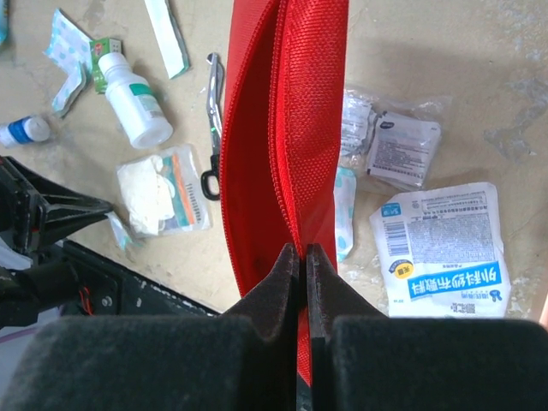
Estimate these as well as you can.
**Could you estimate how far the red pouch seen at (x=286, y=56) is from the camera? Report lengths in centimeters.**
From where the picture was taken, the red pouch seen at (x=286, y=56) is about 11.4 centimeters away.

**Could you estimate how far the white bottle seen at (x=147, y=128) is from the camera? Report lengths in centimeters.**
From where the picture was taken, the white bottle seen at (x=147, y=128) is about 37.5 centimeters away.

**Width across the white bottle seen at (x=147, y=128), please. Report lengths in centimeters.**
The white bottle seen at (x=147, y=128) is roughly 4.2 centimeters across.

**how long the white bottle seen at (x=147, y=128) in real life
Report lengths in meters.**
The longest side of the white bottle seen at (x=147, y=128) is approximately 0.104 meters.

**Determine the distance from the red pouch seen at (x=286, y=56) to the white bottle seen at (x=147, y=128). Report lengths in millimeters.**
The 3D distance between the red pouch seen at (x=286, y=56) and the white bottle seen at (x=147, y=128) comes to 306 millimeters.

